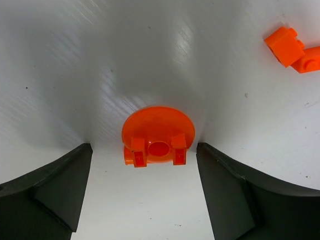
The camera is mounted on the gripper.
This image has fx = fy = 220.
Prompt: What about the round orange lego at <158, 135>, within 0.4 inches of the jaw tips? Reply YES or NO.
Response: NO

